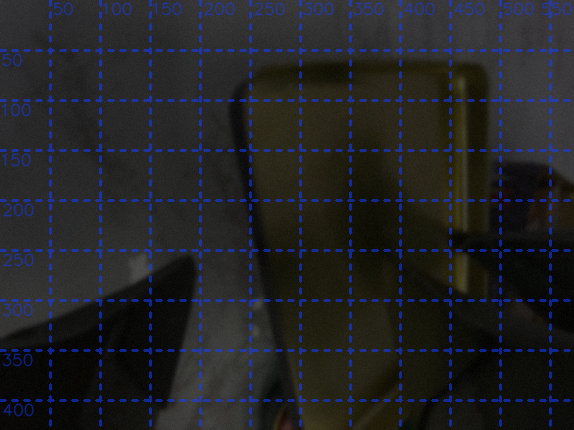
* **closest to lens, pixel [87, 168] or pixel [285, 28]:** pixel [87, 168]
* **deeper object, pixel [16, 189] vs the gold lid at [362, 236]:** gold lid at [362, 236]
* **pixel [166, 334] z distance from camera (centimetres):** 11.4
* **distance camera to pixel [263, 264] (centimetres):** 13.7
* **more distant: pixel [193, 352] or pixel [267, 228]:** pixel [193, 352]
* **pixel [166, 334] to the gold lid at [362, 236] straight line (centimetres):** 10.5
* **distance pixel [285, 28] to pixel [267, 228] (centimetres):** 12.2
